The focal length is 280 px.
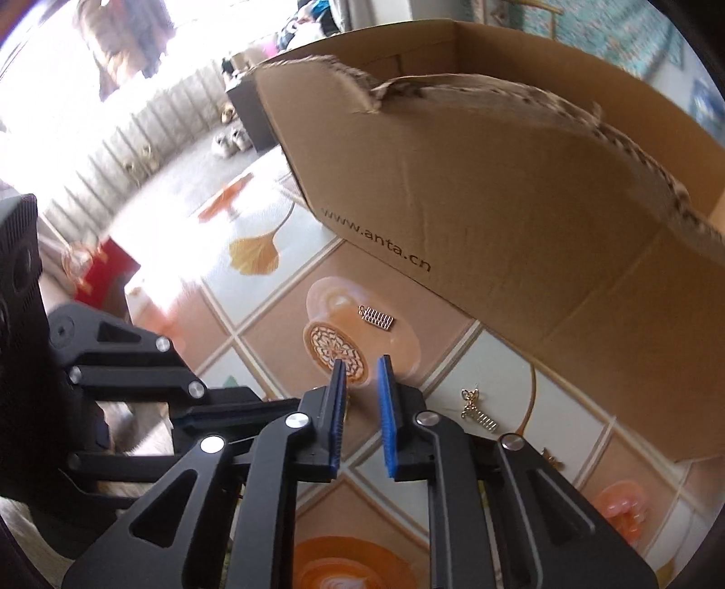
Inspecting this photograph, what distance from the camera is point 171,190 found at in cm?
130.2

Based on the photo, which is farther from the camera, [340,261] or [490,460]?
[340,261]

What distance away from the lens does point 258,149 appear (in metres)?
1.192

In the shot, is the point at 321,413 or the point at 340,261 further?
the point at 340,261

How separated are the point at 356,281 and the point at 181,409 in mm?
118

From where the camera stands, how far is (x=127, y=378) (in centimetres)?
8.9

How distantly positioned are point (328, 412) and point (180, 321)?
0.528 ft

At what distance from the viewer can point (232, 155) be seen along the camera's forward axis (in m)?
1.270

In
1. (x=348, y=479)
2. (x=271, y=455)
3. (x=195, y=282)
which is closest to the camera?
(x=271, y=455)

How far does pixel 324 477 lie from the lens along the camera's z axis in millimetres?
65

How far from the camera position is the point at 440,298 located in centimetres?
15.1

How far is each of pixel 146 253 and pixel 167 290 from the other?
1.247m

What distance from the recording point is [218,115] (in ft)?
5.438

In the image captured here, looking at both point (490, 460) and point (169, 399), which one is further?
point (169, 399)

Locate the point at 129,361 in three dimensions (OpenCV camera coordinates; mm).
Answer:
(-110, 29, 97)

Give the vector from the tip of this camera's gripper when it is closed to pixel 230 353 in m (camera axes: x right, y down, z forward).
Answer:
(-0.083, -0.002, 0.032)

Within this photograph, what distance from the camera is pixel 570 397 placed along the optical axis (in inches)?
4.31

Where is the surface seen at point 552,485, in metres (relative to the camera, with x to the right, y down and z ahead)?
(0.048, 0.047, 0.045)

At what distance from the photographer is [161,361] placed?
10.8 cm

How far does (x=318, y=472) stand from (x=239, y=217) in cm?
21.5

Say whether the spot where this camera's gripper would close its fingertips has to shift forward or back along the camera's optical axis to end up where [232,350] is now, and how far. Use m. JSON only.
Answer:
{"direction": "forward", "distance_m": 0.033}

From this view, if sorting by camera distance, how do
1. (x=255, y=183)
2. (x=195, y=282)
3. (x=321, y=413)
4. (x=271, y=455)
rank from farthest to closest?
1. (x=255, y=183)
2. (x=195, y=282)
3. (x=321, y=413)
4. (x=271, y=455)

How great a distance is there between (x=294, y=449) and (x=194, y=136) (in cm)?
245.3

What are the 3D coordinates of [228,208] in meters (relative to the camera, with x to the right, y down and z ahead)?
(-0.122, -0.085, 0.229)

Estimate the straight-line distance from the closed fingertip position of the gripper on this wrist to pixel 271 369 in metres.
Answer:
0.057

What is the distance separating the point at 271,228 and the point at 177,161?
2063mm

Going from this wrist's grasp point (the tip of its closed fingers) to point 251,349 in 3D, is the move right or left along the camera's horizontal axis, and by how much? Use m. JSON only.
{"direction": "left", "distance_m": 0.067}
